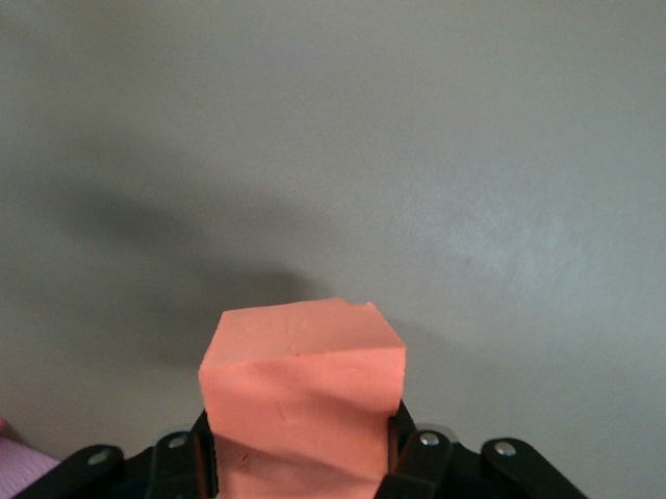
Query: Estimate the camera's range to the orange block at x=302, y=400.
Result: ~11.8 centimeters
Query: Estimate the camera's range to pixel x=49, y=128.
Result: ~23.3 centimeters
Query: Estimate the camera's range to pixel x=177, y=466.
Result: ~10.0 centimeters
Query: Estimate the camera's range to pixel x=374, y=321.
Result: ~14.6 centimeters
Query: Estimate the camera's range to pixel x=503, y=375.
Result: ~24.1 centimeters
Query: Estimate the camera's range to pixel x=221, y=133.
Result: ~23.3 centimeters
